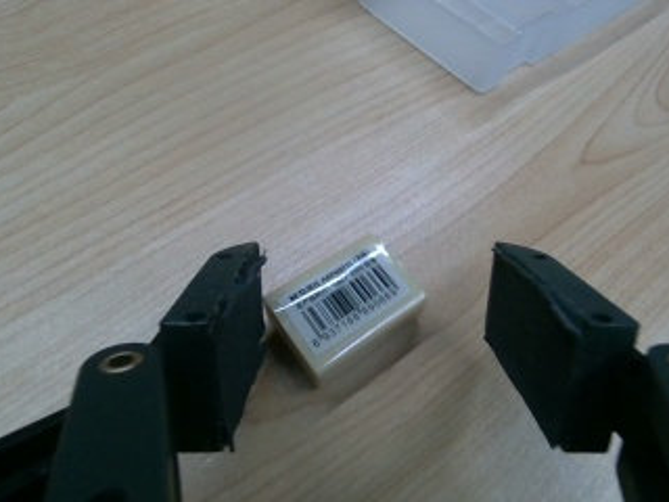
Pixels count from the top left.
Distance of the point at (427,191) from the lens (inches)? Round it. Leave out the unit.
5
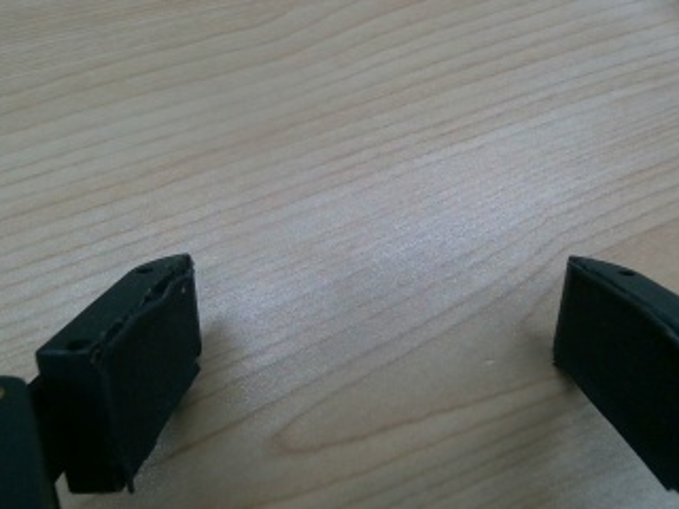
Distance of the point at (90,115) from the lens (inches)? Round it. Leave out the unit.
5
